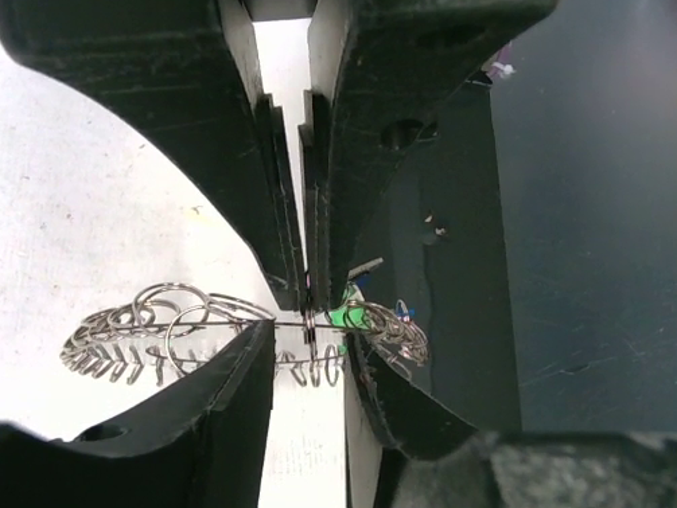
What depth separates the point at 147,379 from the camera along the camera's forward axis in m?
0.339

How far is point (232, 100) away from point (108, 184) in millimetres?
335

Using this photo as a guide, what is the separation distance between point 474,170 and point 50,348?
0.343m

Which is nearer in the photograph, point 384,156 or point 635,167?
point 384,156

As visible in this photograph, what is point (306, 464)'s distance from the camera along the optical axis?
0.345m

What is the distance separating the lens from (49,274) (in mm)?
343

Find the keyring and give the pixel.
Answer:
(128, 346)

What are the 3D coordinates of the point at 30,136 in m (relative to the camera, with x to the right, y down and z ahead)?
(-0.216, -0.083, 0.367)

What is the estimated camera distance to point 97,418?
0.324 m

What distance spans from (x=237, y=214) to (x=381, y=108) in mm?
46

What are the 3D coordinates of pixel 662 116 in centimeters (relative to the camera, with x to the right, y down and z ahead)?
(30.7, -13.0, 51.0)

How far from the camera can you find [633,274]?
1.477 ft

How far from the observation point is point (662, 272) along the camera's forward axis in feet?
1.502

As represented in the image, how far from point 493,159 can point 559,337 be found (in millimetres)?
156

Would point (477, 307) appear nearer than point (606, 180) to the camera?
Yes

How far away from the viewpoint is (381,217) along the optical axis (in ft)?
1.349

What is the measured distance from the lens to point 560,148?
0.472 m

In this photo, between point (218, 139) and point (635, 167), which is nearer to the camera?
point (218, 139)
